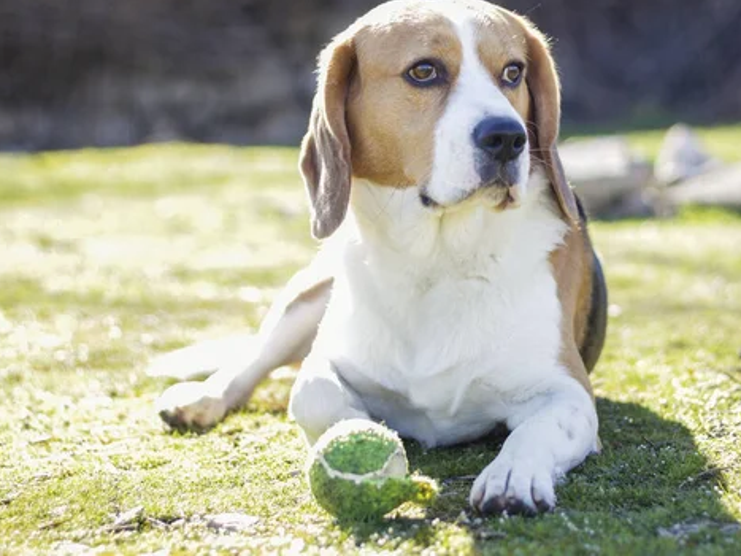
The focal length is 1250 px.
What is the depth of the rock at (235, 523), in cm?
330.1
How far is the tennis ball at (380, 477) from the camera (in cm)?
324.2
